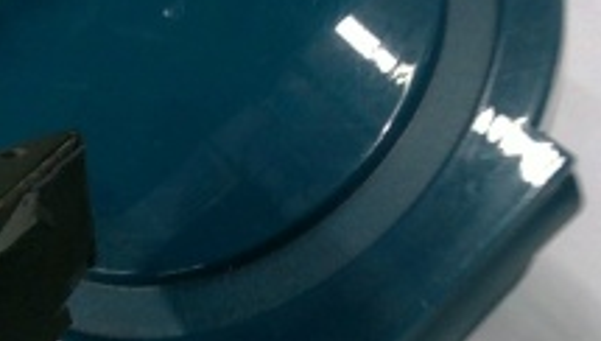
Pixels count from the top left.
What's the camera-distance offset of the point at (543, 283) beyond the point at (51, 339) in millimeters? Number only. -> 70
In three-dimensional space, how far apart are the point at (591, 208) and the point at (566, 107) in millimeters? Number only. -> 29
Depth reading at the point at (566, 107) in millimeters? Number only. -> 162
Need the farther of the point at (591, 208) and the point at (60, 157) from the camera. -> point at (591, 208)
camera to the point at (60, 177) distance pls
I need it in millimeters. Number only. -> 80
